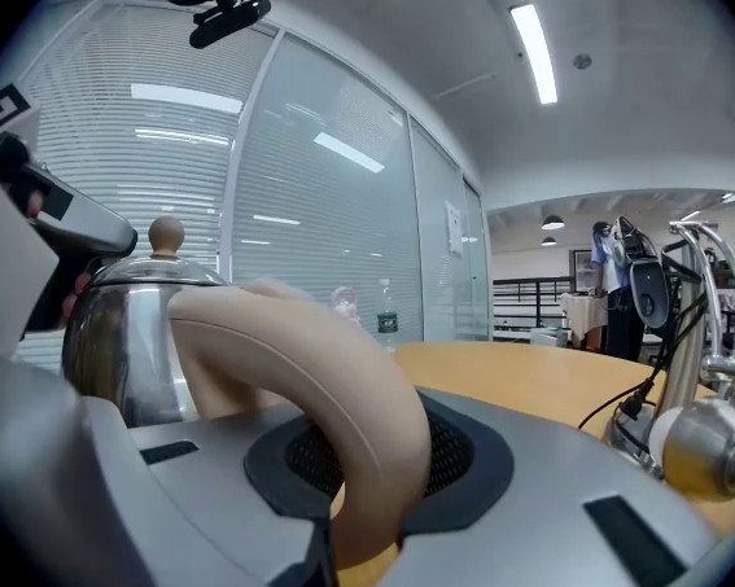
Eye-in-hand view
For this photo, is the point at [284, 267] or the point at [407, 218] closer to the camera? Reply in plain English.
Going with the point at [284, 267].
Report the depth value at the point at [516, 144]. In mm, please. Reply in plain English.
It's roughly 2093 millimetres from the lens.
What depth does the camera see the point at [545, 367] at (mm)? Reply in plain English.
I'd say 326 millimetres.
For this image, determine the depth of the point at [342, 297]. In mm, please. Reply in plain English.
Approximately 560 millimetres.
What is the distance between the point at [482, 187] and the point at [516, 144], measured point to point (mm)? Reply in plain English.
That's roughly 927 millimetres.
Work out how far the point at [482, 187] is from the camera's viewpoint. In mm, please. Reply in plain English.
Approximately 2591 millimetres.
depth from camera for the point at [517, 195]
In mm, please. Reply in plain English.
Approximately 2238 millimetres.
